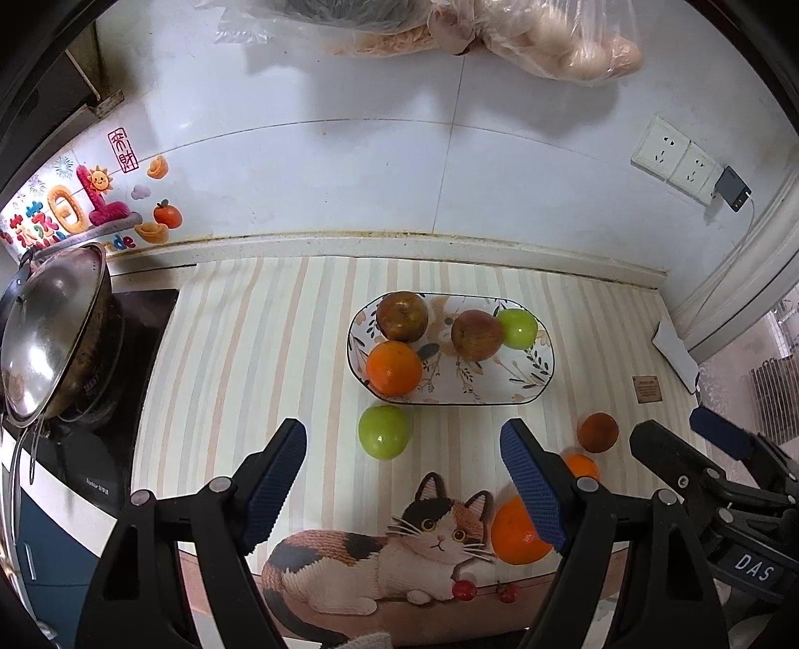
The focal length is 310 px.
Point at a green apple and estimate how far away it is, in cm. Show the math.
Pixel: (520, 325)
Edge pixels: (513, 308), (525, 349)
Span in the image = √((525 − 513)² + (349 − 308)²) = 43 px
Physical span ≈ 5.6 cm
Depth = focal length × physical span ÷ span in the image = 310 × 5.6 ÷ 43 = 40.4 cm
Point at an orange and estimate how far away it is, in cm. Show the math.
Pixel: (392, 363)
Edge pixels: (366, 368), (422, 368)
Span in the image = 422 − 366 = 56 px
Physical span ≈ 6.3 cm
Depth = focal length × physical span ÷ span in the image = 310 × 6.3 ÷ 56 = 34.9 cm
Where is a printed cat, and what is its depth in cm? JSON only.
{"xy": [339, 573], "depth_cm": 27.0}
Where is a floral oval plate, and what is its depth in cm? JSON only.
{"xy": [512, 377], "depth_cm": 39.3}
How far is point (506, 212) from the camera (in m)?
0.415
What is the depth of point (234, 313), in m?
0.419
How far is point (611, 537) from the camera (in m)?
0.049
